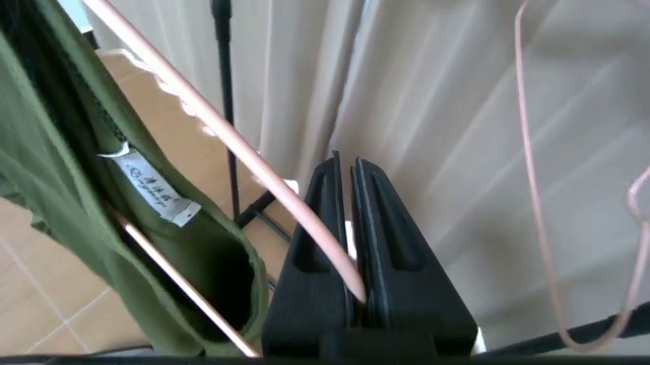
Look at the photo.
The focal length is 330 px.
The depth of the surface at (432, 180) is 0.762 metres.
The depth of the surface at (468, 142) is 0.634 metres.
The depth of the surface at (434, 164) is 0.724 metres.
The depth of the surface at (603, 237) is 0.604 metres.
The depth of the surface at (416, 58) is 0.593 metres.
